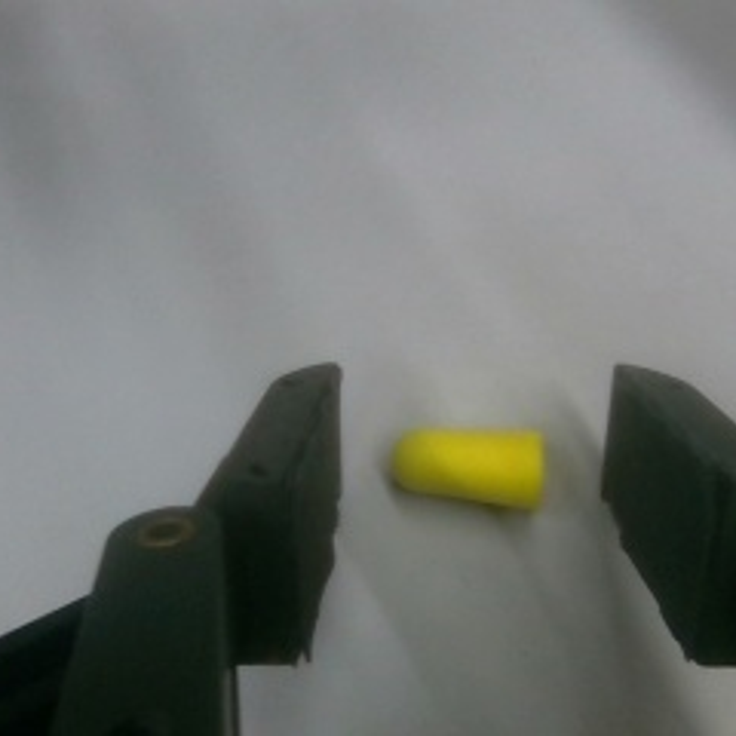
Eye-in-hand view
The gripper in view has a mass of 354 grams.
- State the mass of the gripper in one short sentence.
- The gripper has a mass of 354 grams.
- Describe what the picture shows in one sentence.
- A small yellow foam earplug lies on a white, cloth-like surface between two dark gripper jaws.
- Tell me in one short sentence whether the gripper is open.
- Yes, the gripper is open.
- Quick check: width of the small yellow foam earplug at [470, 467] in centimeters?
- 1cm
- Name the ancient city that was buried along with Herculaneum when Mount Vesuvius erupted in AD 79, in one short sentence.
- The city was Pompeii.
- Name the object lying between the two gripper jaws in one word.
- Earplug
